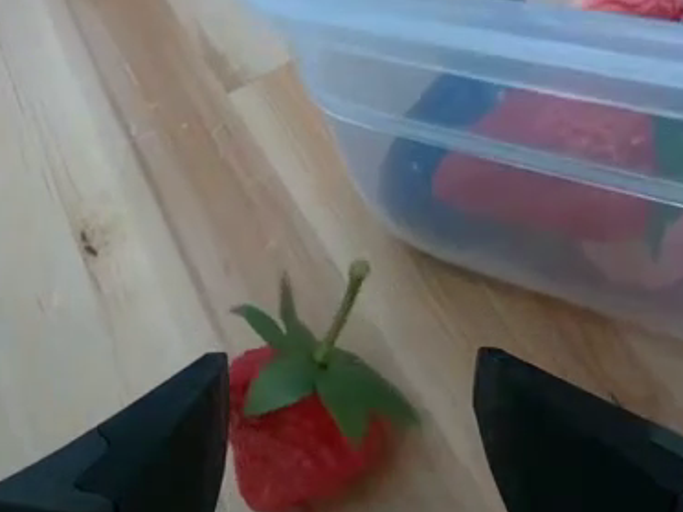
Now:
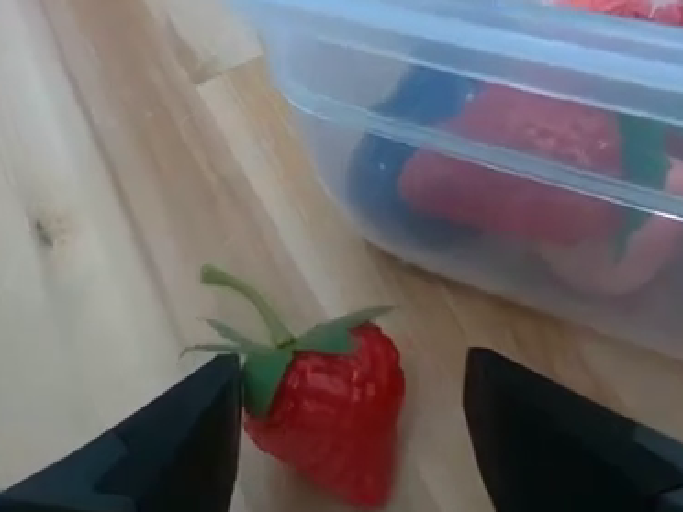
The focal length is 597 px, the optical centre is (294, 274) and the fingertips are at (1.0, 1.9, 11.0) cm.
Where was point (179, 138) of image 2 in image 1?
[214, 147]
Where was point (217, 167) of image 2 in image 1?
[253, 173]
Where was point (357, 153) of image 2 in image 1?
[389, 156]
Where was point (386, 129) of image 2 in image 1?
[417, 133]
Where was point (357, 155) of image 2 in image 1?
[389, 158]
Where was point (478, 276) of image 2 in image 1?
[518, 274]
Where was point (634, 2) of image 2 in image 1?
out of view
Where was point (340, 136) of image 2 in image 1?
[372, 141]
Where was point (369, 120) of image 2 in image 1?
[400, 124]
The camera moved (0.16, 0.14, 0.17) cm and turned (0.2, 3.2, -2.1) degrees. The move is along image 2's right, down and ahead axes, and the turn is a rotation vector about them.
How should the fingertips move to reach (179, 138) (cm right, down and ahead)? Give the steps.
Same point in image 1: (214, 147)
Lens distortion: small
With the camera's turn undone = (214, 147) rotated by (-0.2, -3.2, 2.1) degrees = (185, 145)
Shift in y = 145 - 138 = 7 px, too small to triangulate
Depth by eye ≈ 17.6 cm
Right of the camera = (x - centre x) × depth / focal length = (179 - 294) × 17.6 / 597 = -3.4 cm
Down from the camera = (y - centre y) × depth / focal length = (138 - 274) × 17.6 / 597 = -4.0 cm
From the fingertips = (right, down, depth) - fingertips = (-3.4, -4.0, 17.6) - (1.0, 1.9, 11.0) = (-4.4, -5.9, 6.6) cm
Between the fingers? no
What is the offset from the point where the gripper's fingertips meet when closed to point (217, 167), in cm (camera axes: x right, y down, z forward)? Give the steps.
Same point in image 1: (253, 173)
Lens distortion: small
With the camera's turn undone = (253, 173) rotated by (-0.2, -3.2, 2.1) degrees = (223, 173)
Shift in x = 223 - 217 = 6 px, too small to triangulate
Depth by eye ≈ 16.8 cm
Right of the camera = (x - centre x) × depth / focal length = (217 - 294) × 16.8 / 597 = -2.2 cm
Down from the camera = (y - centre y) × depth / focal length = (167 - 274) × 16.8 / 597 = -3.0 cm
From the fingertips = (right, down, depth) - fingertips = (-2.2, -3.0, 16.8) - (1.0, 1.9, 11.0) = (-3.2, -4.9, 5.8) cm
Between the fingers? no
